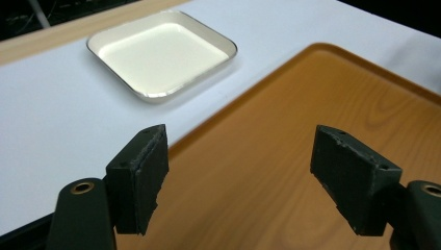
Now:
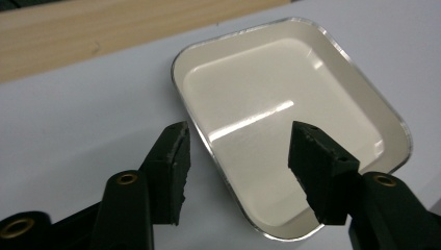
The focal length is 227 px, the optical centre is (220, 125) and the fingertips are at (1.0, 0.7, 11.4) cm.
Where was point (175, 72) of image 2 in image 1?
[91, 47]
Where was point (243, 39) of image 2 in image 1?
[134, 26]
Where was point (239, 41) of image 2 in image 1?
[131, 27]
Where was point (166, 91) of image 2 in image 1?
[89, 60]
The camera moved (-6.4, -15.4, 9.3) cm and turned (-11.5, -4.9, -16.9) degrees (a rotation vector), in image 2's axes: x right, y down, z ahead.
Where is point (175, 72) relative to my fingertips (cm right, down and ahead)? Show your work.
Match in image 1: (91, 47)
Lens distortion: small
Without the rotation = (91, 47) rotated by (11.5, 4.9, 16.9) degrees = (139, -39)
Disparity in y = -39 − 72 = -111 px
Pixels from centre = -39 − 125 = -164 px
Depth = (focal length × move down − pixels from centre × move ahead) ÷ disparity = (227 × (-15.4) − (-164) × 9.3) ÷ (-111) = (-3495.8 − (-1525.2)) ÷ (-111) = -1970.6 ÷ (-111) = 17.8 cm
Right of the camera = (x − centre x) × depth ÷ focal length = (175 − 220) × 17.8 ÷ 227 = -3.5 cm
Down from the camera = (y − centre y) × depth ÷ focal length = (72 − 125) × 17.8 ÷ 227 = -4.2 cm
From the fingertips = (right, down, depth) − fingertips = (-3.5, -4.2, 17.8) − (1.0, 0.7, 11.4) = (-4.5, -4.9, 6.4) cm
Between the fingers? no
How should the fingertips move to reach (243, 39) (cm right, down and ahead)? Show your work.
Match in image 1: (134, 26)
Lens distortion: small
Without the rotation = (134, 26) rotated by (11.5, 4.9, 16.9) degrees = (188, -52)
Disparity in y = -52 − 39 = -91 px
Pixels from centre = -52 − 125 = -177 px
Depth = (focal length × move down − pixels from centre × move ahead) ÷ disparity = (227 × (-15.4) − (-177) × 9.3) ÷ (-91) = (-3495.8 − (-1646.1)) ÷ (-91) = -1849.7 ÷ (-91) = 20.3 cm
Right of the camera = (x − centre x) × depth ÷ focal length = (243 − 220) × 20.3 ÷ 227 = 2.1 cm
Down from the camera = (y − centre y) × depth ÷ focal length = (39 − 125) × 20.3 ÷ 227 = -7.7 cm
From the fingertips = (right, down, depth) − fingertips = (2.1, -7.7, 20.3) − (1.0, 0.7, 11.4) = (1.1, -8.4, 8.9) cm
Between the fingers? no
